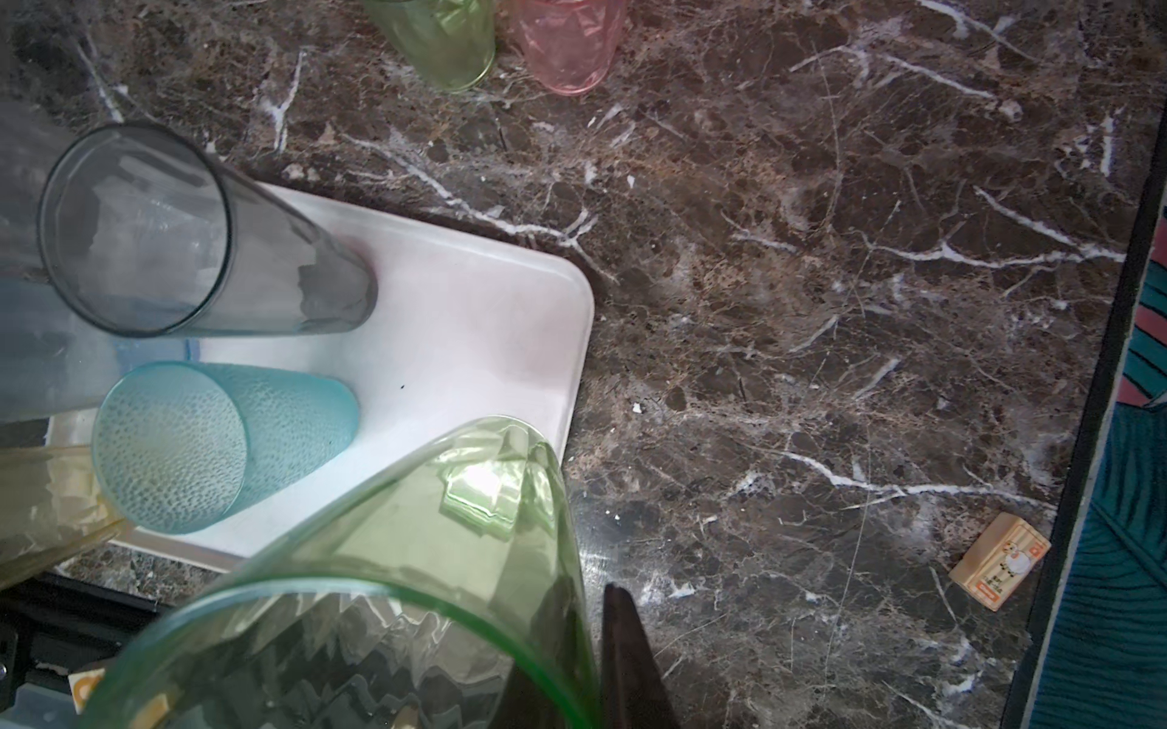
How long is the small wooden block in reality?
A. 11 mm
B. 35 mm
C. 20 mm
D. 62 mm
D.
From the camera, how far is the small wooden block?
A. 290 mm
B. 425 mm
A.
